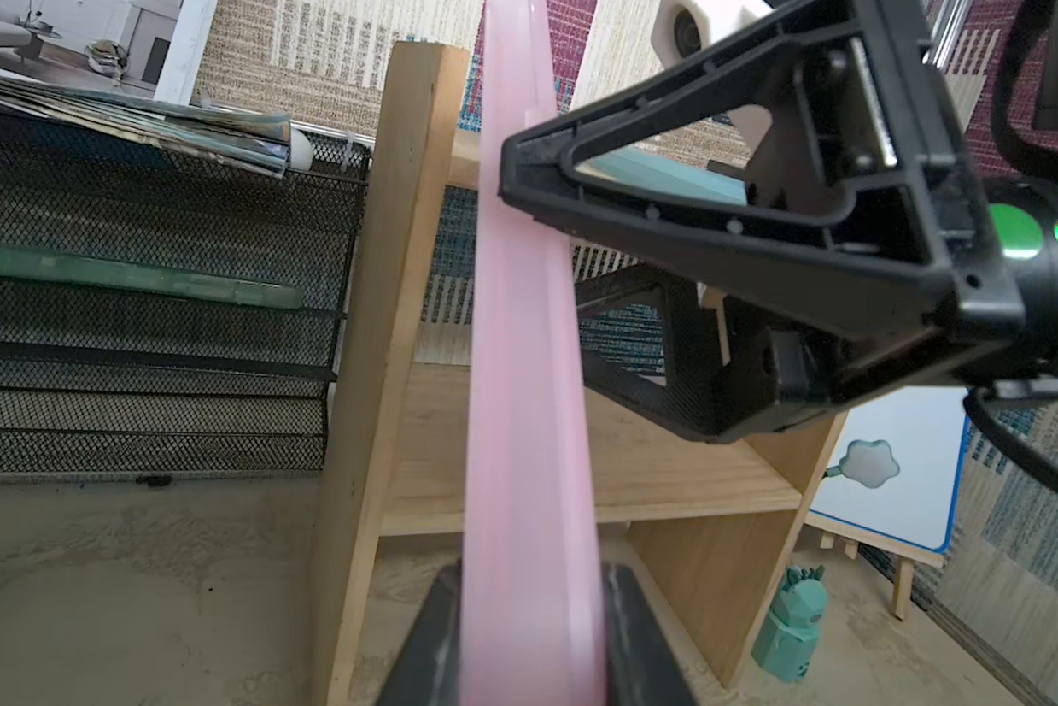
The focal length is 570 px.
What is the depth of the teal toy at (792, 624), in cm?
55.5
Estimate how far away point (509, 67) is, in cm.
12.8
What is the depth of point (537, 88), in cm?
12.3
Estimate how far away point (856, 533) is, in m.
0.713
